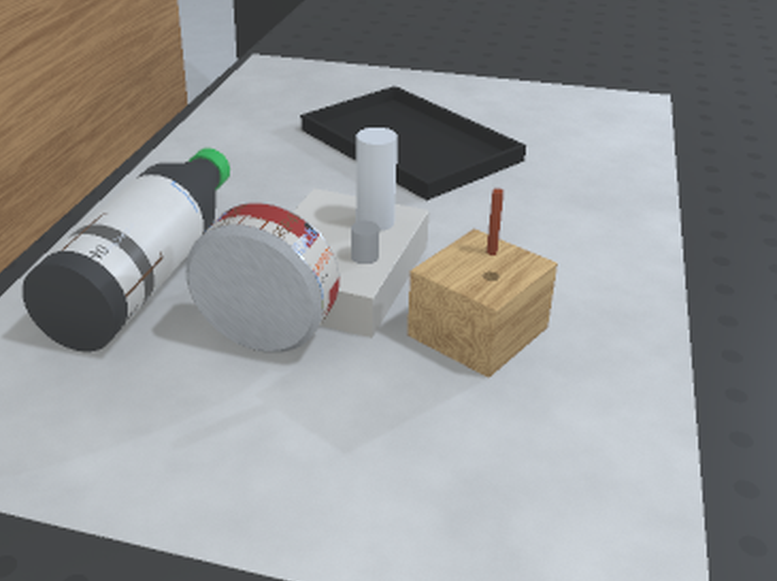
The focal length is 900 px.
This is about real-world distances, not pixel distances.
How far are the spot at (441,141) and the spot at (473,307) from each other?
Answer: 299 mm.
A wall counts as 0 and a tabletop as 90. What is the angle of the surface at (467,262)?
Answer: 90°.
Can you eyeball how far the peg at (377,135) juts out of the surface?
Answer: 63 mm.
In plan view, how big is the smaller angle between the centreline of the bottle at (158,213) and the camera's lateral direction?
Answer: 74°.
